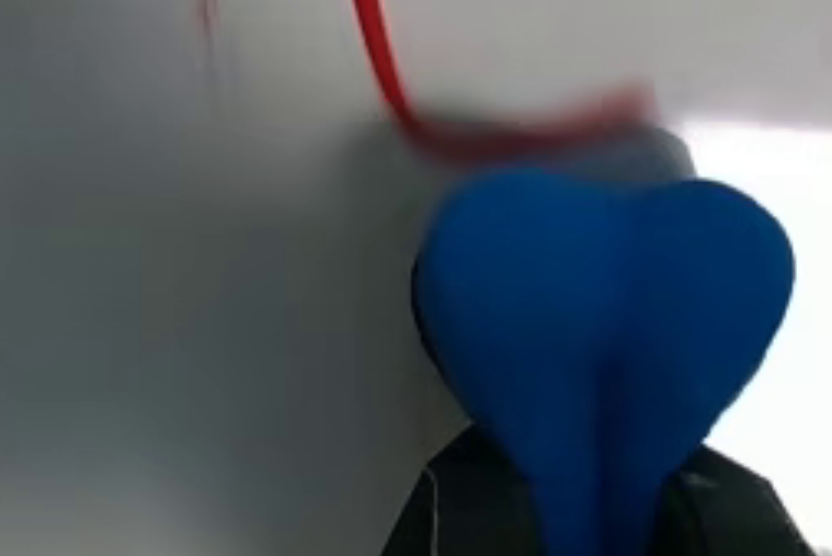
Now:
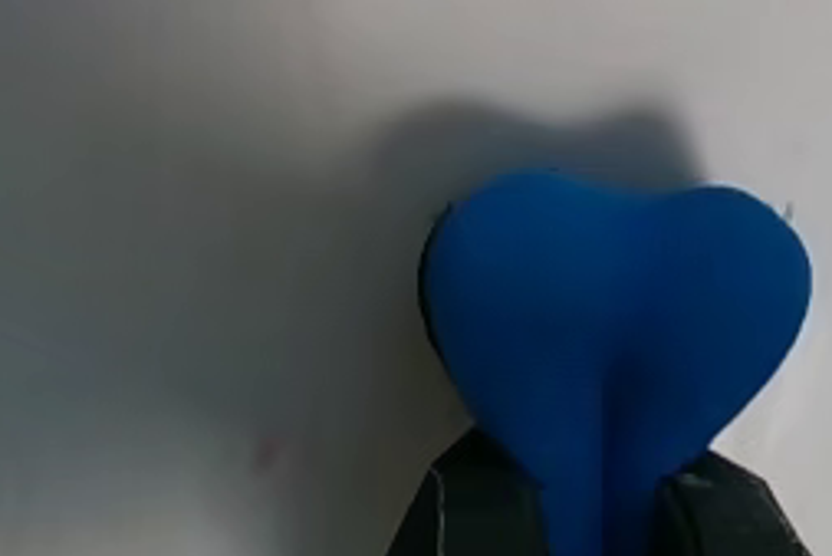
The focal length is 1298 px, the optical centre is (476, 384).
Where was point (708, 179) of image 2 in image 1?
moved
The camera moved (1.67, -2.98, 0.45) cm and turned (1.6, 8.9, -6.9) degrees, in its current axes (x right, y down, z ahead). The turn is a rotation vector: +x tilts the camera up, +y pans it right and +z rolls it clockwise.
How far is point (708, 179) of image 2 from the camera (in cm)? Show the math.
Match in image 1: it moved, so can't triangulate
Depth ≈ 11.7 cm
